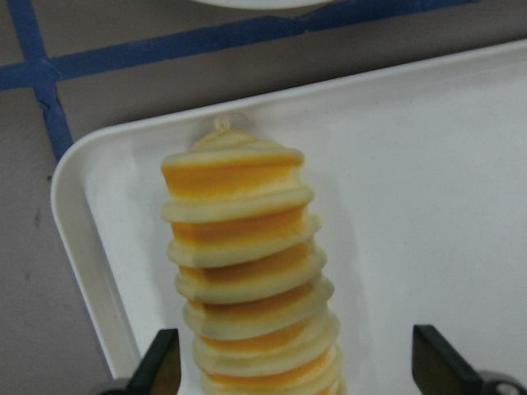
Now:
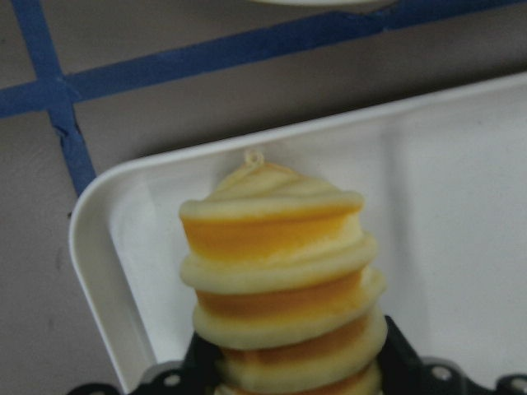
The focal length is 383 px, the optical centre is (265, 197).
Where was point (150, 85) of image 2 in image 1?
[122, 69]
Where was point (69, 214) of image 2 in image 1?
[49, 176]
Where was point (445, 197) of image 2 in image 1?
[354, 160]
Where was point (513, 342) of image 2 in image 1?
[411, 276]
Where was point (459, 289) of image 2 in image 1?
[369, 233]
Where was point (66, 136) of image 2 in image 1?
[48, 109]
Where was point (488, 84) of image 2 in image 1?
[379, 72]
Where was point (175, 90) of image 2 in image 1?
[143, 73]
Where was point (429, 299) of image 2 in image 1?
[346, 242]
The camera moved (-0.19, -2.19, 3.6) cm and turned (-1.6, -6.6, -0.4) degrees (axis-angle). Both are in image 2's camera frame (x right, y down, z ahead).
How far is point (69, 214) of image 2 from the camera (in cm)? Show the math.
In image 1: (49, 176)
Lens distortion: small
Without the rotation = (49, 176) rotated by (1.6, 6.6, 0.4) degrees = (104, 165)
Shift in y = 165 - 214 = -49 px
Pixels from centre = 165 - 197 = -32 px
Depth = (focal length * move down - pixels from centre * move ahead) / shift = (383 * (-2.19) - (-32) * 3.6) / (-49) = (-838.77 - (-115.2)) / (-49) = -723.57 / (-49) = 14.8 cm
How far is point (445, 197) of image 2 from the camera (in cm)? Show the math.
In image 1: (354, 160)
Lens distortion: small
Without the rotation = (354, 160) rotated by (1.6, 6.6, 0.4) degrees = (403, 148)
Shift in y = 148 - 197 = -49 px
Pixels from centre = 148 - 197 = -49 px
Depth = (focal length * move down - pixels from centre * move ahead) / shift = (383 * (-2.19) - (-49) * 3.6) / (-49) = (-838.77 - (-176.4)) / (-49) = -662.37 / (-49) = 13.5 cm
